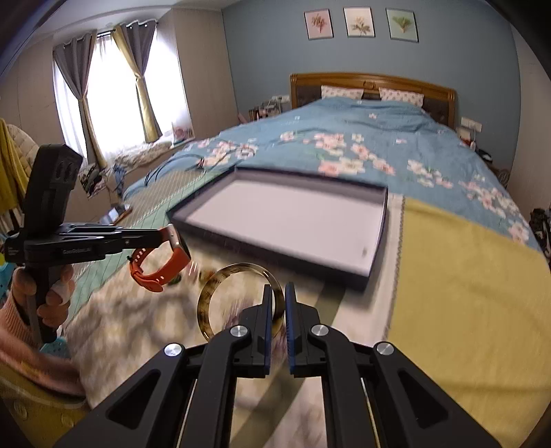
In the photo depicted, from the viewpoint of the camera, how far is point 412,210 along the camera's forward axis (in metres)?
0.277

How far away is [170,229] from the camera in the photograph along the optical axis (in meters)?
0.189

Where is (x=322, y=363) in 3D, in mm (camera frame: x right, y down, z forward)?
(15, 41, 61)

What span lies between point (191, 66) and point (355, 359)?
290.1 centimetres

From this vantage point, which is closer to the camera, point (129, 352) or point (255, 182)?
point (129, 352)

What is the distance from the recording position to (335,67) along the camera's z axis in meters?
1.645

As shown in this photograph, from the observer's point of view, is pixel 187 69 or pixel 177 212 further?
pixel 187 69

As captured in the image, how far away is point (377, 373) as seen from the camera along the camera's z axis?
0.052 m

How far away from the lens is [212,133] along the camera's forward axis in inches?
96.67

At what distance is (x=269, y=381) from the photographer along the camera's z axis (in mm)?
140

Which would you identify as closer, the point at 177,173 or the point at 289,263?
the point at 289,263

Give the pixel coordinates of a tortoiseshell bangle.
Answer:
[214, 293]

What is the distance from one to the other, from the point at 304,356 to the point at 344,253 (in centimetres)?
18.8

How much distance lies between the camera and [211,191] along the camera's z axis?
0.377 m

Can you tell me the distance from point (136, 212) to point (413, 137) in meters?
1.325

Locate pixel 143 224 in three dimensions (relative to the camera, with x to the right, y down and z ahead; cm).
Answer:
(-25.5, -2.7, 34.6)

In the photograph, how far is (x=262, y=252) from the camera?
0.226m

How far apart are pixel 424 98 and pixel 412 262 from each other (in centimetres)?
208.1
